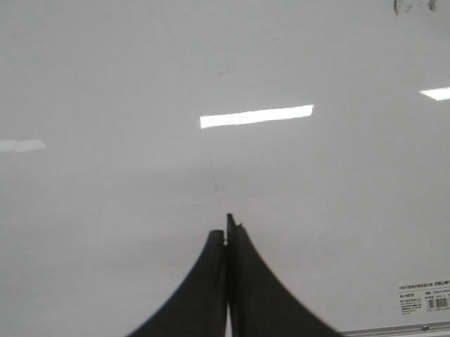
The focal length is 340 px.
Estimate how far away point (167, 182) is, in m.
0.313
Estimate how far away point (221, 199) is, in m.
0.311
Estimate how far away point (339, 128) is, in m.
0.303
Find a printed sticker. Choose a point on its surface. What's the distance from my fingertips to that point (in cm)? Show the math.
Where the fingertips would meet: at (229, 254), depth ≈ 11.7 cm
Printed sticker: at (423, 300), depth ≈ 31.1 cm
Ahead = object depth − fingertip depth = 31.1 − 11.7 = 19.4 cm
Right of the fingertips ≈ 17.5 cm
Down from the fingertips ≈ 9.3 cm
Distance = √(ahead² + right² + down²) = √(19.4² + 17.5² + 9.3²) = 27.7 cm
